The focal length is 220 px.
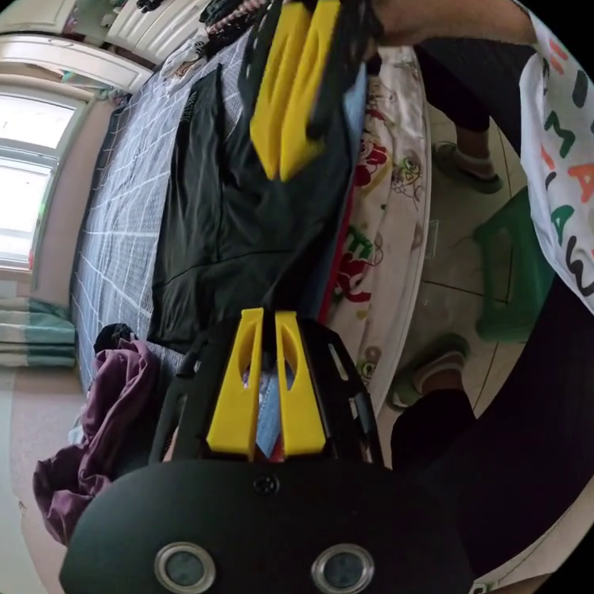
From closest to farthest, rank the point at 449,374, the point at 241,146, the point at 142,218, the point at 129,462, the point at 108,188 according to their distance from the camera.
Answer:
the point at 129,462
the point at 241,146
the point at 449,374
the point at 142,218
the point at 108,188

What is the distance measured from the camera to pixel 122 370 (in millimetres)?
338

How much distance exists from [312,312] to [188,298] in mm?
204

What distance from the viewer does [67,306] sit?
1222 millimetres

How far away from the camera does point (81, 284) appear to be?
1044 millimetres

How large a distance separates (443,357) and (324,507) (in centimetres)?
55.3

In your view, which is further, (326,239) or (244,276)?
(244,276)

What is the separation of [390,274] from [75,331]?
192.0 centimetres

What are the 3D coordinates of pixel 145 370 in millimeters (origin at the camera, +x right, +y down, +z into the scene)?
(-256, 123, 311)

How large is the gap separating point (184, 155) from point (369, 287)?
52.9cm

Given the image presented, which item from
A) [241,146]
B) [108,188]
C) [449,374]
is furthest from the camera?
[108,188]

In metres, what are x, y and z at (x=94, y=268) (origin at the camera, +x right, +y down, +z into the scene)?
(-1.019, -0.169, 0.833)

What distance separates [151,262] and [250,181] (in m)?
0.32

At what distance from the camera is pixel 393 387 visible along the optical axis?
580mm

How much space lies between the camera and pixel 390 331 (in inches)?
8.90

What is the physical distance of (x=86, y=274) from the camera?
968mm

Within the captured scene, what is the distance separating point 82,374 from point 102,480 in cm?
136.5

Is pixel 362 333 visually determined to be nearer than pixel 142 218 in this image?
Yes

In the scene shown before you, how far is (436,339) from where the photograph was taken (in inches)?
21.76

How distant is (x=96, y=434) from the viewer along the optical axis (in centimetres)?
20.8

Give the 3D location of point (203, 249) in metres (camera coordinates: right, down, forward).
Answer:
(-0.137, -0.073, 0.308)

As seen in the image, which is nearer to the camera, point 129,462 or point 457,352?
point 129,462

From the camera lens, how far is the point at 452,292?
0.57 meters
